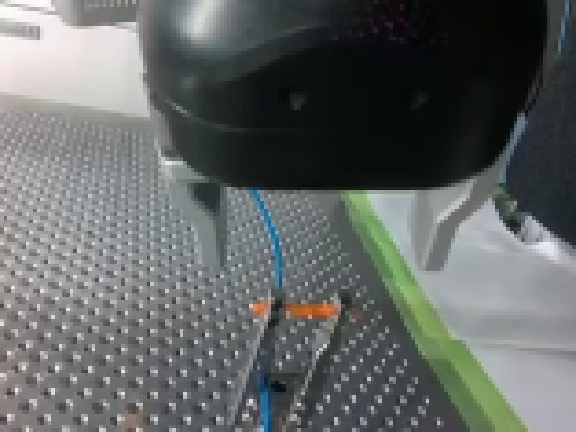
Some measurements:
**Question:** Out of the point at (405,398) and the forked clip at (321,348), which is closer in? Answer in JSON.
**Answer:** {"value": "forked clip at (321,348)"}

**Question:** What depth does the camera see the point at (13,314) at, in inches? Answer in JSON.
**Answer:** {"value_in": 14.9}

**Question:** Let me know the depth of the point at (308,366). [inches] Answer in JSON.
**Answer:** {"value_in": 8.0}

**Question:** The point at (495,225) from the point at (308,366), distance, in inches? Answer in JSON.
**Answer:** {"value_in": 27.8}

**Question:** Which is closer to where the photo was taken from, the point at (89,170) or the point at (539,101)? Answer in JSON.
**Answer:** {"value": "point at (89,170)"}

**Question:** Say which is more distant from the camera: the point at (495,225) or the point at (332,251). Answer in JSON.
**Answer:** {"value": "point at (495,225)"}

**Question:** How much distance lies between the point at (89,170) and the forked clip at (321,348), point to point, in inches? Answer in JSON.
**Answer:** {"value_in": 18.8}

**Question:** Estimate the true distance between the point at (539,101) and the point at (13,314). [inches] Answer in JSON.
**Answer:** {"value_in": 30.8}

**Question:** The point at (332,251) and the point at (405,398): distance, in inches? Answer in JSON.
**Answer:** {"value_in": 8.0}

